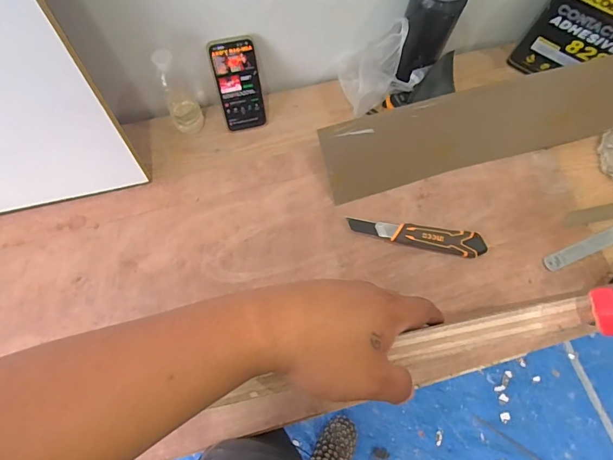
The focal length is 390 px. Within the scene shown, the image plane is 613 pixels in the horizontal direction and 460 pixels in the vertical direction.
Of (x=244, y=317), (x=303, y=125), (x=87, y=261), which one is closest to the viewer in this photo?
(x=244, y=317)

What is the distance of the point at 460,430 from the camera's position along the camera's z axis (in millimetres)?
1179

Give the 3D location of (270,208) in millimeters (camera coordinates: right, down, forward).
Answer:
(-64, -40, 713)

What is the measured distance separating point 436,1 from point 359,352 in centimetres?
58.9

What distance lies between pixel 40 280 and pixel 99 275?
99 millimetres

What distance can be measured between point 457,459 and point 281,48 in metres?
1.201

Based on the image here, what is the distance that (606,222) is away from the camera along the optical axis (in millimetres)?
733

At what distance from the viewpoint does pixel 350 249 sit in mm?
693

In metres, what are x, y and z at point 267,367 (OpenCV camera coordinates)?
(-0.022, 0.078, 0.225)

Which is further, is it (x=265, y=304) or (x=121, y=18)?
(x=121, y=18)

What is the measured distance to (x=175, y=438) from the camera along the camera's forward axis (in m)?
0.606

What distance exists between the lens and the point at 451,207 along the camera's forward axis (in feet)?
2.370

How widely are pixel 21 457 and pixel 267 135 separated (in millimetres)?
645

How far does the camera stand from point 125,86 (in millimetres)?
687

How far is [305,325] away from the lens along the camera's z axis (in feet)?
0.750

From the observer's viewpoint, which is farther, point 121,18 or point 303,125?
point 303,125

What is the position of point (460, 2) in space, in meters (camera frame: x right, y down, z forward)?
(0.239, -0.353, 0.612)

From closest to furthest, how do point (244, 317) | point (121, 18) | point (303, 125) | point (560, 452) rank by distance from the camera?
point (244, 317), point (121, 18), point (303, 125), point (560, 452)

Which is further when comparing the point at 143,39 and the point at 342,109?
the point at 342,109

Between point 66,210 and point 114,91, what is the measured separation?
8.88 inches

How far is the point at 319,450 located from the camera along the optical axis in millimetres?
1119

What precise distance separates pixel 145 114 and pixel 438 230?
58.5cm

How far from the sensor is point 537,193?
746 mm
